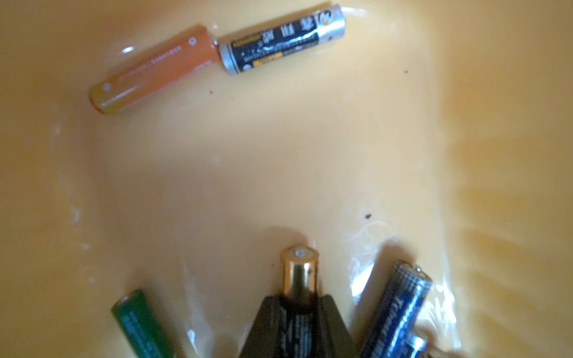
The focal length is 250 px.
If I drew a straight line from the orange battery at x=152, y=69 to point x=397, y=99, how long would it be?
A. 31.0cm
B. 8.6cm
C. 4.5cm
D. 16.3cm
B
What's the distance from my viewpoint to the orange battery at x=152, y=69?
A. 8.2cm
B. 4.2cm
A
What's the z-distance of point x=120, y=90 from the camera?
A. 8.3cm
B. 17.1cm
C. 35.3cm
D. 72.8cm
A
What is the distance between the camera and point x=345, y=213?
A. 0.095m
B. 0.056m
A
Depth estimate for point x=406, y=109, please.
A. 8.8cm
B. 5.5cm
A
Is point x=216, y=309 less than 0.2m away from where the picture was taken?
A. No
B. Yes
B
